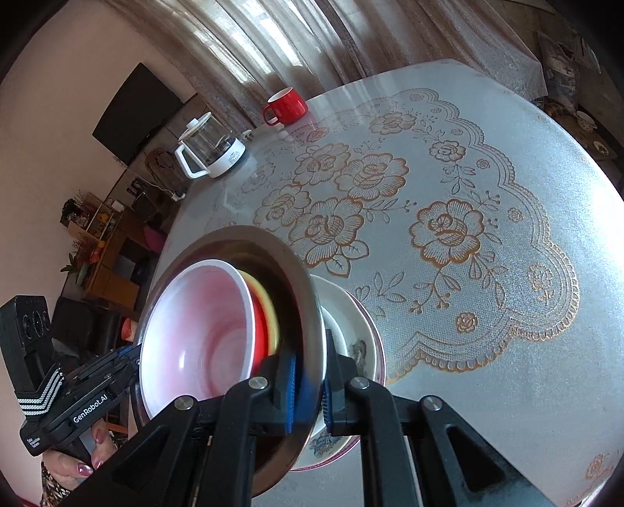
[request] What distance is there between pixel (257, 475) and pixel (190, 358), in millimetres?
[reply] 109 mm
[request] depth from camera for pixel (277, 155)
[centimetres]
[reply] 49.0 cm
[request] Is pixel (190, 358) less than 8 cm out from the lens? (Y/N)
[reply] N
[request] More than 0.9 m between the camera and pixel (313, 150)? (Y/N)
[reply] N
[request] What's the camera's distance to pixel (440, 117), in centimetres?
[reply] 30.3 cm
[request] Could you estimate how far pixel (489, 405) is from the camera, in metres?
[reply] 0.132 m
